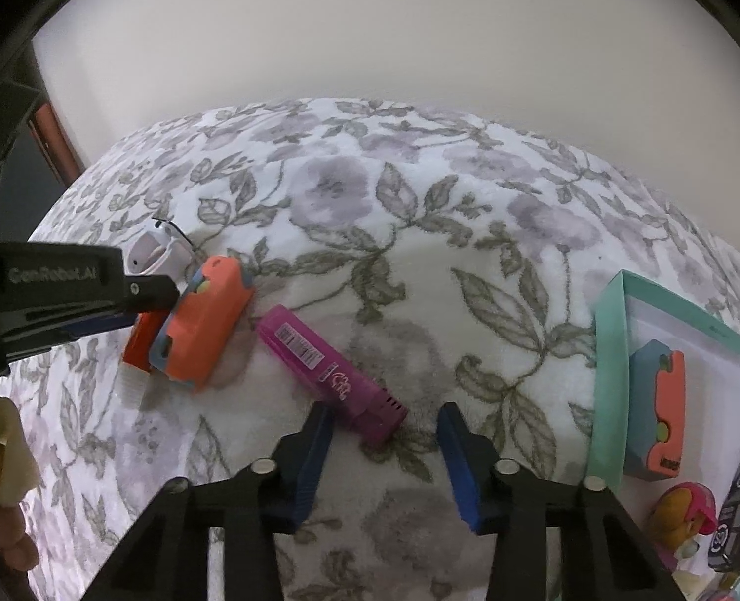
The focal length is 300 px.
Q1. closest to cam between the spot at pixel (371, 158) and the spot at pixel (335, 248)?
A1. The spot at pixel (335, 248).

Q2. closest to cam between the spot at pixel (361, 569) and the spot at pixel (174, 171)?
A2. The spot at pixel (361, 569).

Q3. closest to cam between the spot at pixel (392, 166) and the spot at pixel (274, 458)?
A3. The spot at pixel (274, 458).

